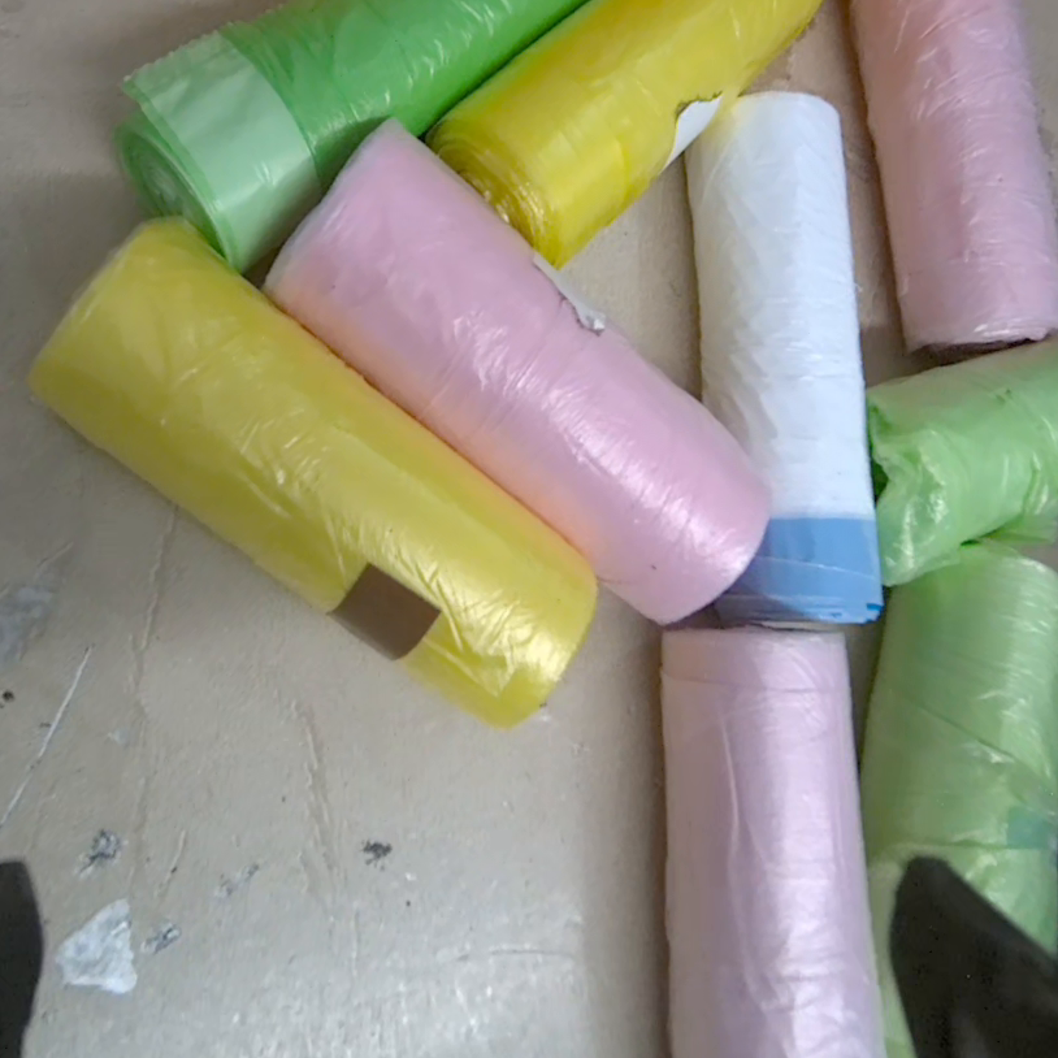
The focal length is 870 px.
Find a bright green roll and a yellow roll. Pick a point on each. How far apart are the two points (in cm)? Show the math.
Bright green roll: pixel (1010, 432), depth ≈ 25.5 cm
Yellow roll: pixel (178, 372), depth ≈ 17.4 cm
Difference in the image plane ≈ 21.7 cm
Depth difference = 25.5 - 17.4 = 8.1 cm
Distance = √(difference in the image plane² + depth difference²) = √(21.7² + 8.1²) = 23.2 cm
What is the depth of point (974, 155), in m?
0.285
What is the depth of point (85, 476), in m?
0.203
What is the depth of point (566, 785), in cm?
23.2
